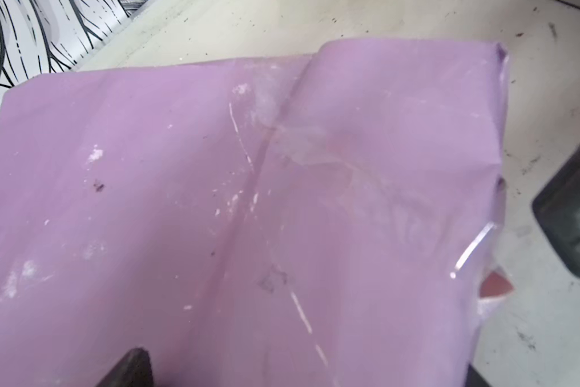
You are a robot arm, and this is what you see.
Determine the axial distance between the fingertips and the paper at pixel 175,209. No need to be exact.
Roughly 4 cm
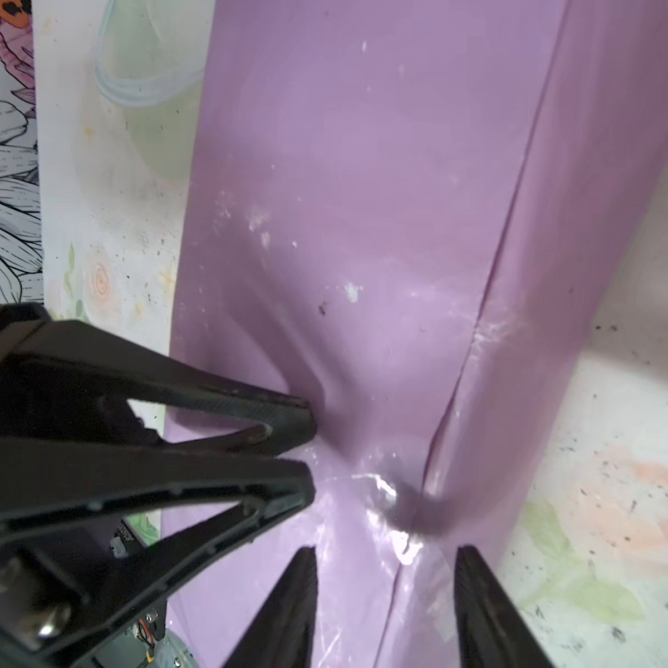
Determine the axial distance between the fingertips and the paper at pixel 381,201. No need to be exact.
Roughly 4 cm
